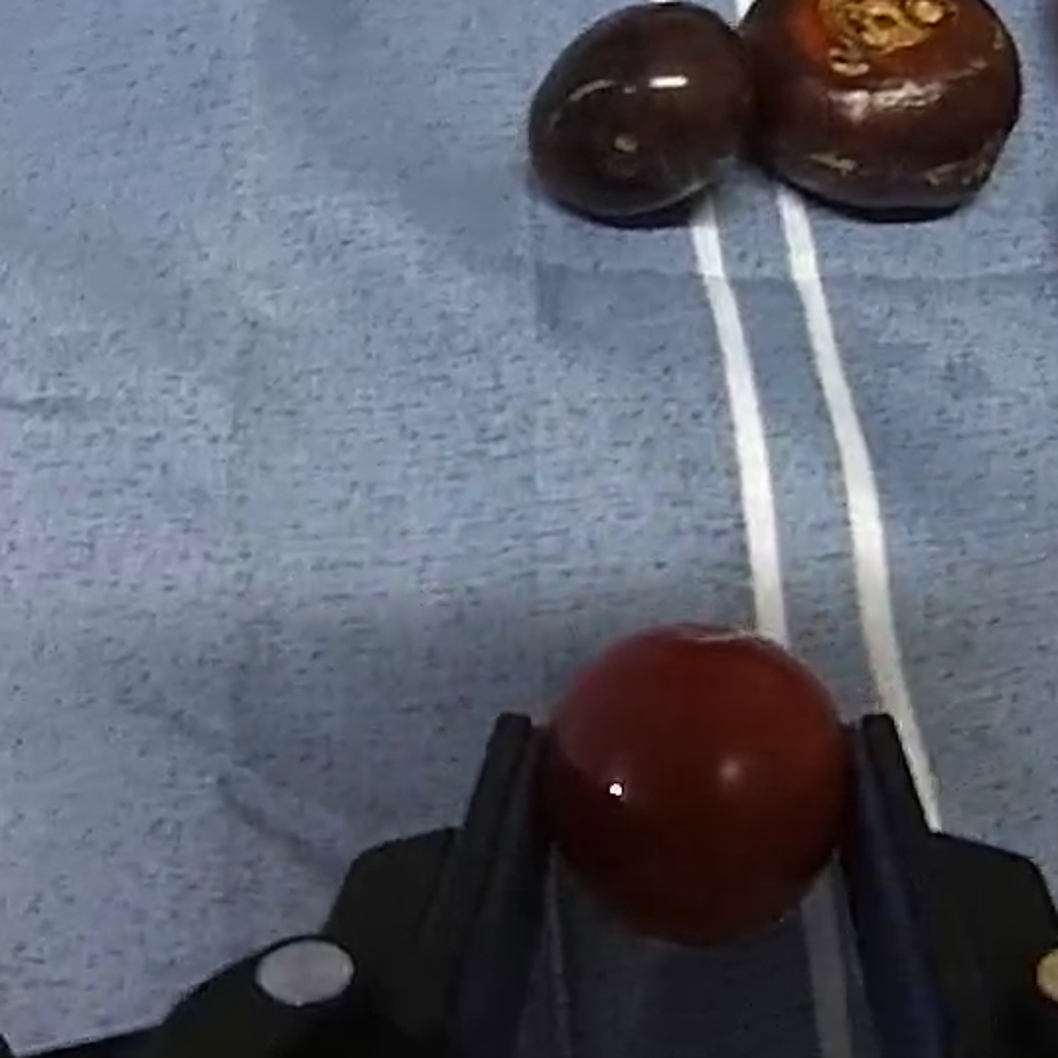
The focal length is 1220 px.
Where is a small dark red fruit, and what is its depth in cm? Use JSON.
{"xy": [693, 806], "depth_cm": 10.5}
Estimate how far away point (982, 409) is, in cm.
16.2
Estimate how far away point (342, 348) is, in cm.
15.2
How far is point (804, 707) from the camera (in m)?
0.11
